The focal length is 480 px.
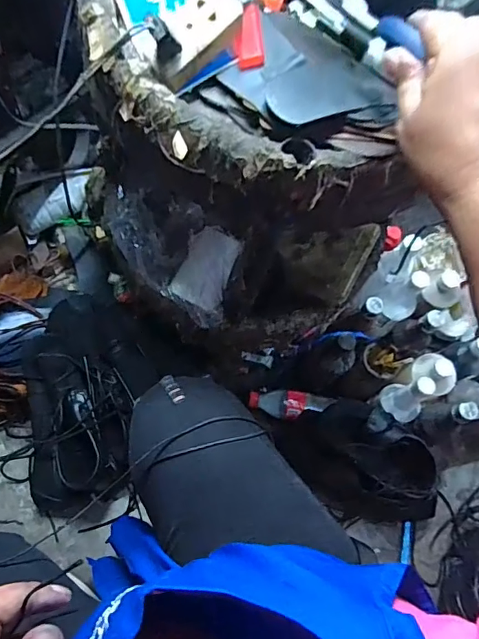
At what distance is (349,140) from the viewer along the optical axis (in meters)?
0.446

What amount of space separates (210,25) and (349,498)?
66.7cm

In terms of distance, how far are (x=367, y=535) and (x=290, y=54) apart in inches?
28.77

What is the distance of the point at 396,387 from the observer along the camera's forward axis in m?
0.837

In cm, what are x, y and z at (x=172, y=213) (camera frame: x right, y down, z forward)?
(-8.8, -11.4, 61.6)

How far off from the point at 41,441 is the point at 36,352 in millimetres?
148

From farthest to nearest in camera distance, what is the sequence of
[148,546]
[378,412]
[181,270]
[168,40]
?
[378,412] > [181,270] > [148,546] > [168,40]

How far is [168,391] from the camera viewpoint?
504 mm

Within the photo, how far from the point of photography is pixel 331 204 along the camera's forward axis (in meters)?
0.699

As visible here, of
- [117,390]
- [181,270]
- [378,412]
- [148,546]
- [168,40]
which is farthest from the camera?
[378,412]

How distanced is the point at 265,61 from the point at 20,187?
0.591m

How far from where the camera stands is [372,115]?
44.8 centimetres

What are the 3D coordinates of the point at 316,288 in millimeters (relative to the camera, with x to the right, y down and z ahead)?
(90, -24, 660)

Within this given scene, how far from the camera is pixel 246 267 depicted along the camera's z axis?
549 millimetres

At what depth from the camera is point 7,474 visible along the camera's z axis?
750 mm

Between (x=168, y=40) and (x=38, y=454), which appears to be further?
(x=38, y=454)

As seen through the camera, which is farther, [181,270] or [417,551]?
[417,551]

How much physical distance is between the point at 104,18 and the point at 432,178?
297 millimetres

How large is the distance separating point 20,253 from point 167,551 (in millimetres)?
687

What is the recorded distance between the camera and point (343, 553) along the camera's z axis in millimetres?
441

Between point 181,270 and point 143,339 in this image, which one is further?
point 143,339

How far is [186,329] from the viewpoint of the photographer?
663 millimetres

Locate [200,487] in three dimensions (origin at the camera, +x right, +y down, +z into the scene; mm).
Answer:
(-39, 170, 445)
